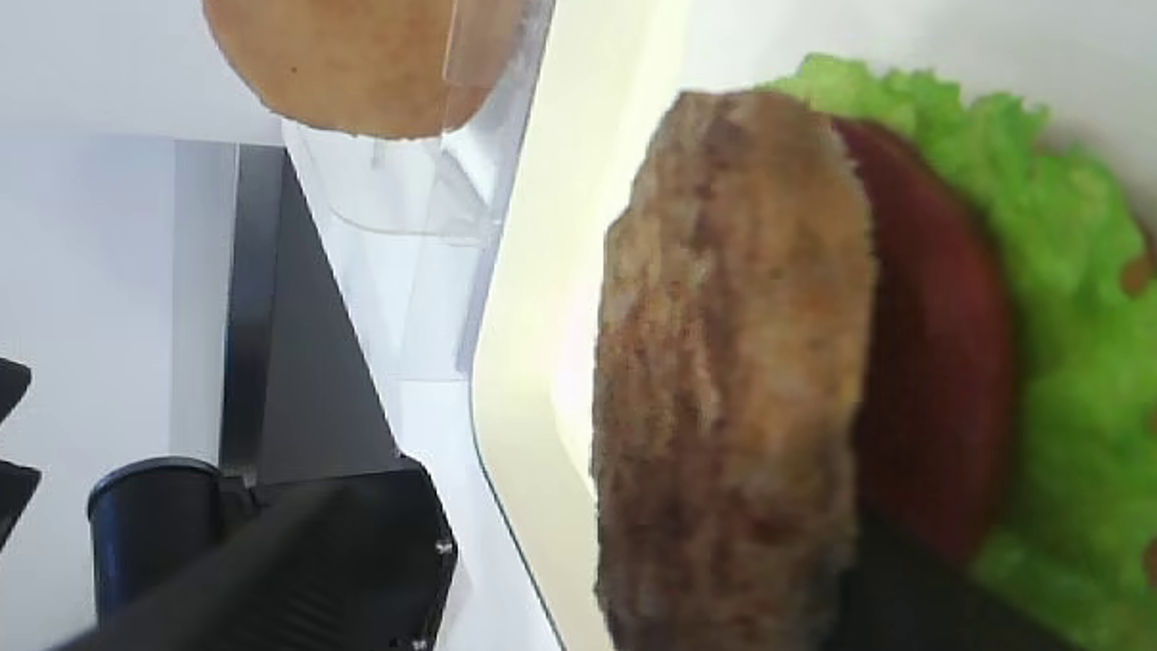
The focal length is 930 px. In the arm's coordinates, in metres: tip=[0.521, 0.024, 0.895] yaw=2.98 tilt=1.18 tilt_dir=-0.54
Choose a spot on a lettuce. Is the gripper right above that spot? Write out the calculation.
Lettuce: pixel (1100, 485)
Going straight down, the gripper lands at: (982, 497)
Offset right in the image ~ 0.035 m
Offset up in the image ~ 0.009 m
Image right, in the arm's axes = (cos(yaw), sin(yaw)) = (cos(2.98), sin(2.98)) = (-0.987, 0.161)
Image up, in the arm's axes = (-sin(yaw), cos(yaw)) = (-0.161, -0.987)
Move = offset right * image right + offset up * image up = 0.035 * (-0.987, 0.161) + 0.009 * (-0.161, -0.987) = (-0.036, -0.003) m
New position = tip + move = (0.521, 0.024) + (-0.036, -0.003) = (0.485, 0.021) m
Distance to move = sqrt((-0.036)**2 + (-0.003)**2) = 0.036 m
Lined up (within 0.02 m)? 0.036 >= 0.02, so no
